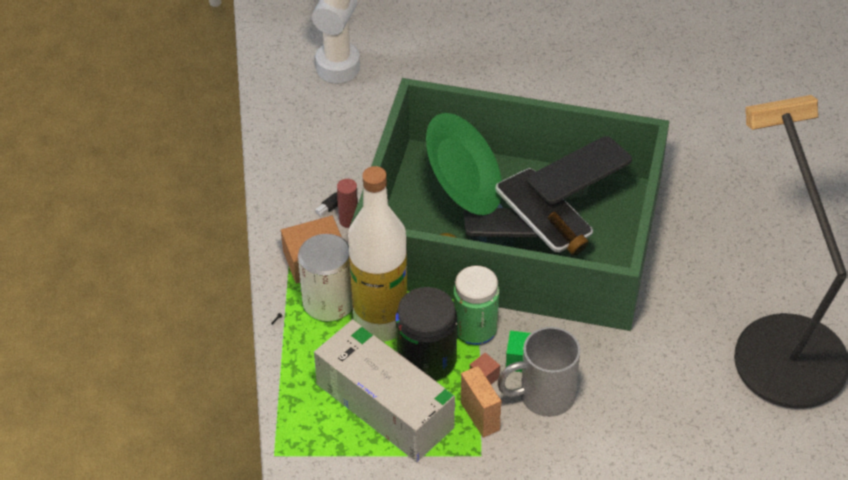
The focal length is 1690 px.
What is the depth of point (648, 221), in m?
2.33
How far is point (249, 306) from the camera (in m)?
3.42
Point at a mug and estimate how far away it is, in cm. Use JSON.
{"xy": [542, 383], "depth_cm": 221.5}
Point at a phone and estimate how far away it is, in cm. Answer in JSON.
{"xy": [579, 169], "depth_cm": 242.2}
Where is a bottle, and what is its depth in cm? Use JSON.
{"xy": [377, 259], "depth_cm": 221.6}
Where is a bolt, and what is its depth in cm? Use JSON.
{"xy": [568, 235], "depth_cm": 235.4}
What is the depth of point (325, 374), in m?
2.27
